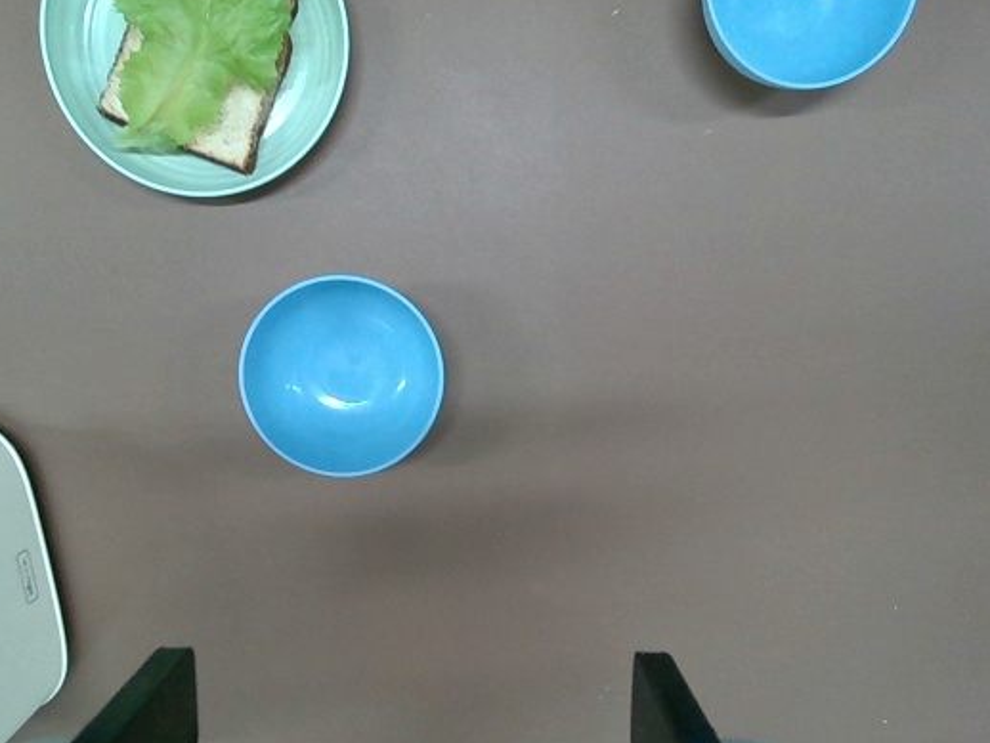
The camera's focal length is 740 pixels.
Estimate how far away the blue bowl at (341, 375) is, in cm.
48.5
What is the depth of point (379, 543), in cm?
56.0
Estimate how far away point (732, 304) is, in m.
0.535
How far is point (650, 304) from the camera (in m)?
0.534
